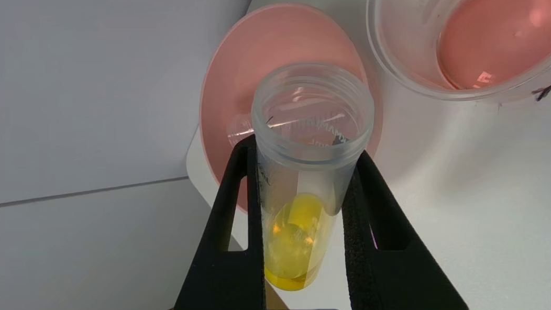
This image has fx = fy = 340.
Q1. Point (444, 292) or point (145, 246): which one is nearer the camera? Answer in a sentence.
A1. The closer one is point (444, 292).

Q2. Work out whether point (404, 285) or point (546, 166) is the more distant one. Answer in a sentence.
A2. Point (546, 166) is more distant.

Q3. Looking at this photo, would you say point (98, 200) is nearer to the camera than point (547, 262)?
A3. no

